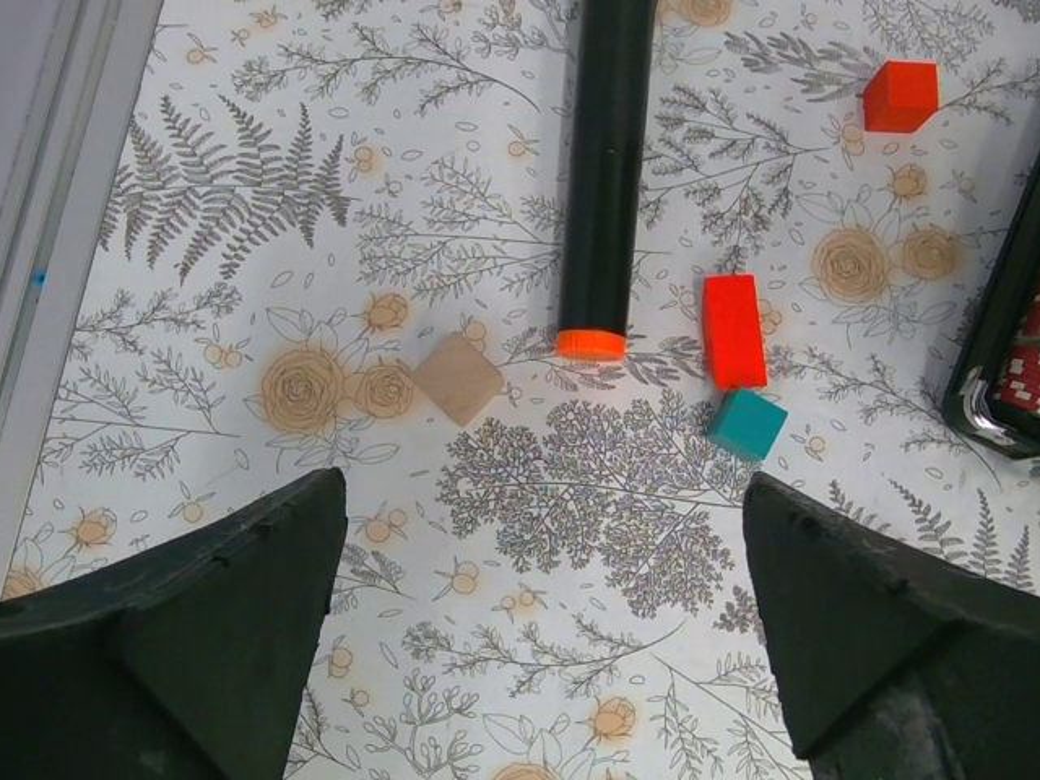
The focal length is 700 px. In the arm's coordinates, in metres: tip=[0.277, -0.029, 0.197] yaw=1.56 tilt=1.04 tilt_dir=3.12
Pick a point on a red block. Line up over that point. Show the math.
Red block: pixel (735, 348)
Where the gripper would land: (536, 502)
Error right in the picture ≈ 0.092 m
Error up in the picture ≈ 0.072 m
Picture right, in the arm's axes = (cos(yaw), sin(yaw)) = (cos(1.56), sin(1.56)) = (0.011, 1.000)
Picture up, in the arm's axes = (-sin(yaw), cos(yaw)) = (-1.000, 0.011)
Move = error right × picture right + error up × picture up = 0.092 × (0.011, 1.000) + 0.072 × (-1.000, 0.011) = (-0.071, 0.093) m
New position = tip + move = (0.277, -0.029) + (-0.071, 0.093) = (0.206, 0.064) m
Length of the move = √((-0.071)² + 0.093²) = 0.117 m
Lined up before moving (within 0.02 m)? 0.117 ≥ 0.02, so no
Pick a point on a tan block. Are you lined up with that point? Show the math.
Tan block: pixel (457, 377)
Where the gripper would land: (536, 502)
Error right in the picture ≈ -0.037 m
Error up in the picture ≈ 0.056 m
Picture right, in the arm's axes = (cos(yaw), sin(yaw)) = (cos(1.56), sin(1.56)) = (0.011, 1.000)
Picture up, in the arm's axes = (-sin(yaw), cos(yaw)) = (-1.000, 0.011)
Move = error right × picture right + error up × picture up = -0.037 × (0.011, 1.000) + 0.056 × (-1.000, 0.011) = (-0.056, -0.036) m
New position = tip + move = (0.277, -0.029) + (-0.056, -0.036) = (0.221, -0.065) m
Length of the move = √((-0.056)² + (-0.036)²) = 0.067 m
Lined up (within 0.02 m)? 0.067 ≥ 0.02, so no
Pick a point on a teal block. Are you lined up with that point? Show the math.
Teal block: pixel (749, 421)
Where the gripper would land: (536, 502)
Error right in the picture ≈ 0.096 m
Error up in the picture ≈ 0.036 m
Picture right, in the arm's axes = (cos(yaw), sin(yaw)) = (cos(1.56), sin(1.56)) = (0.011, 1.000)
Picture up, in the arm's axes = (-sin(yaw), cos(yaw)) = (-1.000, 0.011)
Move = error right × picture right + error up × picture up = 0.096 × (0.011, 1.000) + 0.036 × (-1.000, 0.011) = (-0.035, 0.096) m
New position = tip + move = (0.277, -0.029) + (-0.035, 0.096) = (0.242, 0.067) m
Length of the move = √((-0.035)² + 0.096²) = 0.102 m
Lined up (within 0.02 m)? 0.102 ≥ 0.02, so no
